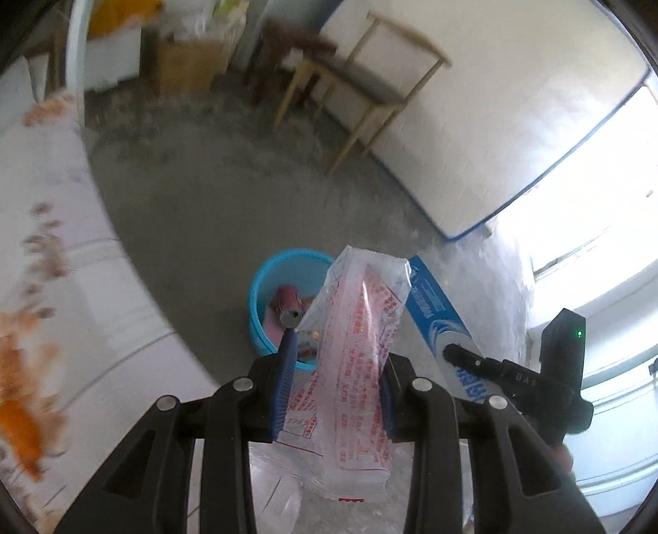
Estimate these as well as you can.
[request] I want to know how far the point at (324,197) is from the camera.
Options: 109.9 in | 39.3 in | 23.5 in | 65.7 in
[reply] 39.3 in
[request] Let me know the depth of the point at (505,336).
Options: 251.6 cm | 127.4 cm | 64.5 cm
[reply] 127.4 cm
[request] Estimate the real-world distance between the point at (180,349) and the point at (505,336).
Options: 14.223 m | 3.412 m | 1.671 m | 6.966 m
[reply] 1.671 m
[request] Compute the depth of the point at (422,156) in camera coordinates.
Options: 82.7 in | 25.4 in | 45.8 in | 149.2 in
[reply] 45.8 in
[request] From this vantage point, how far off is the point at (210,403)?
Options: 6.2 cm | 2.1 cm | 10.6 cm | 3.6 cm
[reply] 6.2 cm
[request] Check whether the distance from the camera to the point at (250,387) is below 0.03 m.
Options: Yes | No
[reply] No
